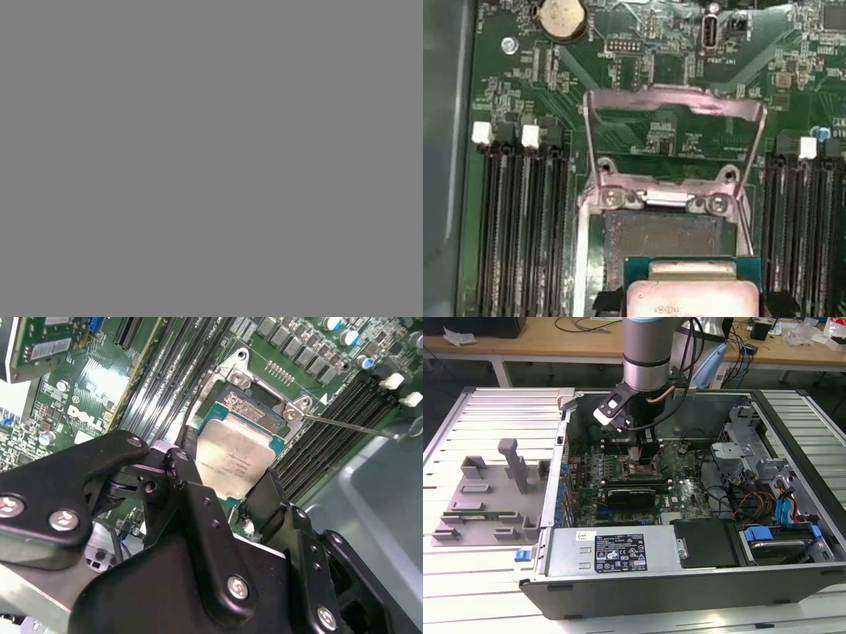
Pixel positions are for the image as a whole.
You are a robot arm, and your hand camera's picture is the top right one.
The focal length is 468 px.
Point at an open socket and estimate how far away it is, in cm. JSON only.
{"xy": [662, 237], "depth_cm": 20.5}
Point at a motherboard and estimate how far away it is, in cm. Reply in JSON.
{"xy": [845, 78], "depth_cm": 21.2}
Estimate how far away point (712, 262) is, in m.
0.15
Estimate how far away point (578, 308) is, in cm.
20.9
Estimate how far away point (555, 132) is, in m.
0.19
